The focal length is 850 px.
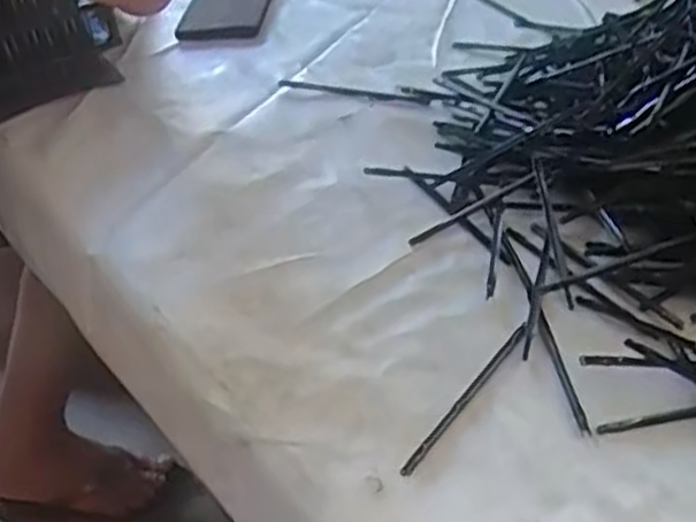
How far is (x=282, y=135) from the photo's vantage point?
699mm

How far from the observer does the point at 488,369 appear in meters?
0.50

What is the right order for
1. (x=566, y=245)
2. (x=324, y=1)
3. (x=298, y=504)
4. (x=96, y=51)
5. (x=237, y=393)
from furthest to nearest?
(x=324, y=1) → (x=96, y=51) → (x=566, y=245) → (x=237, y=393) → (x=298, y=504)

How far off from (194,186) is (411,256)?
0.584 feet

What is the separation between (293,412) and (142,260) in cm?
17.3

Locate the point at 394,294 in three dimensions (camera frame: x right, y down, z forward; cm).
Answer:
(3.0, 2.2, 55.8)

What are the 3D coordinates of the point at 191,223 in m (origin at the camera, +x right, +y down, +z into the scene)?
(-0.112, -0.027, 0.608)

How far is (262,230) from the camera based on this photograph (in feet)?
2.00

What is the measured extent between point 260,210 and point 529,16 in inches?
15.91

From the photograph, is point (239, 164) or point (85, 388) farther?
point (85, 388)

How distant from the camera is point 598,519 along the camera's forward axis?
0.42m

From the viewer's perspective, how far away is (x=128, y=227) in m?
0.62

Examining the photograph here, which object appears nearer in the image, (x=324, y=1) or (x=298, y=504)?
(x=298, y=504)

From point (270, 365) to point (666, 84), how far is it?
13.14 inches

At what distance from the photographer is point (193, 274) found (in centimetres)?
57.9

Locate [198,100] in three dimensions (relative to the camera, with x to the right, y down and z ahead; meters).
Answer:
(-0.133, -0.143, 0.756)

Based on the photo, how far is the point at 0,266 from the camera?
1182mm

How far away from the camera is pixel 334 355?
52.3 cm

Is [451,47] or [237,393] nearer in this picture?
[237,393]

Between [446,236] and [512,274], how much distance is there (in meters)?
0.06

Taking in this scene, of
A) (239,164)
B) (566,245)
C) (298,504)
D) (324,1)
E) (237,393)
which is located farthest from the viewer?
(324,1)

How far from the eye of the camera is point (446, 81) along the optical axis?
2.413ft

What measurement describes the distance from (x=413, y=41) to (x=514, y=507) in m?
0.51
